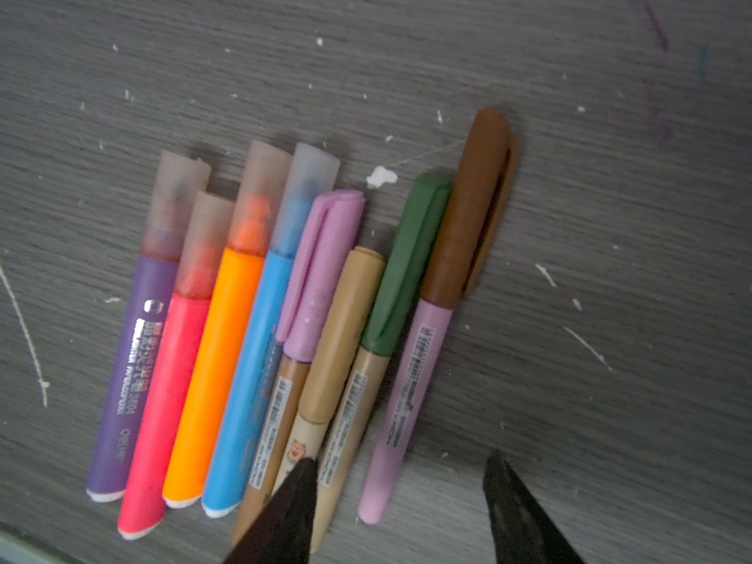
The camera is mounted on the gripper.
up or down in the cam view to aim at the dark green cap at (426, 202) -> Move the hand up.
How far left or right of the fingertips is the brown opaque cap at (490, 156)? Answer in cm. -> 2.7 cm right, more or less.
How big a vertical shift, in the gripper's own frame, aims the gripper at the brown opaque cap at (490, 156)? Answer in cm. -> You need 7.3 cm up.
What lateral correction lines the TCP up with the dark green cap at (426, 202)? Answer in cm. -> Close to 0.8 cm right.
How far is the brown opaque cap at (490, 156) beyond where the jaws currently end, along the gripper axis? Answer in cm. -> 4.6 cm from the fingertips.
Along the approach direction, how far must the gripper still advance to reach the dark green cap at (426, 202)? Answer in cm. -> 4.2 cm ahead.
